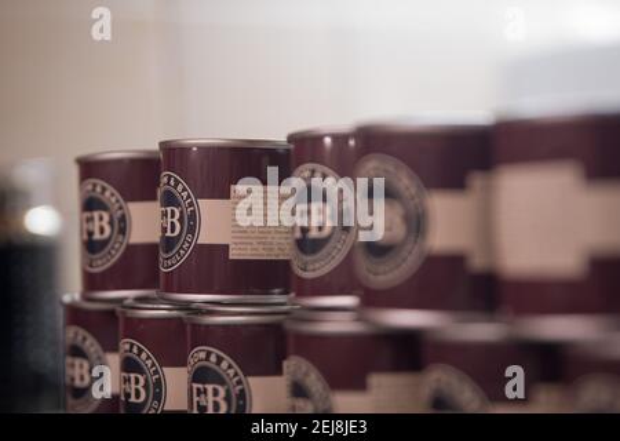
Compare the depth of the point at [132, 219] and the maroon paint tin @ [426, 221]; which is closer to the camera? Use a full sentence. Looking at the point at [132, 219] and the maroon paint tin @ [426, 221], what sits nearer the lens is the maroon paint tin @ [426, 221].
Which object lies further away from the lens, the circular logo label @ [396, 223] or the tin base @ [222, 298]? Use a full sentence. Between the circular logo label @ [396, 223] and the tin base @ [222, 298], the more distant from the lens is the tin base.
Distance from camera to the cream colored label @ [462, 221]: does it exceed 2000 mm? No.
